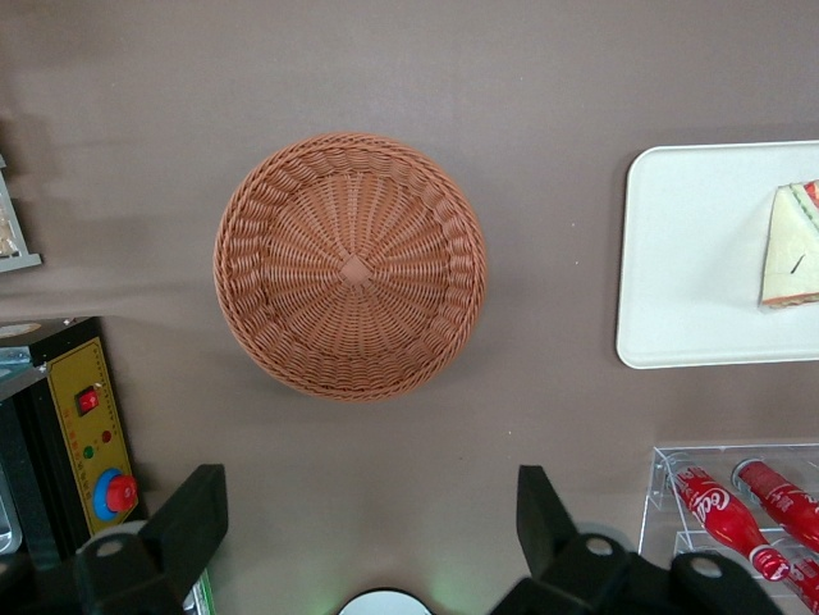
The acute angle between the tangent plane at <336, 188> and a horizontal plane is 8 deg.
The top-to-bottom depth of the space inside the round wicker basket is 50 mm.
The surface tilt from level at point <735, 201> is 0 deg.
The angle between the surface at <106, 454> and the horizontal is 90 deg.
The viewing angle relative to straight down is 14 deg.
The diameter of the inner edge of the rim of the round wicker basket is 273 mm.
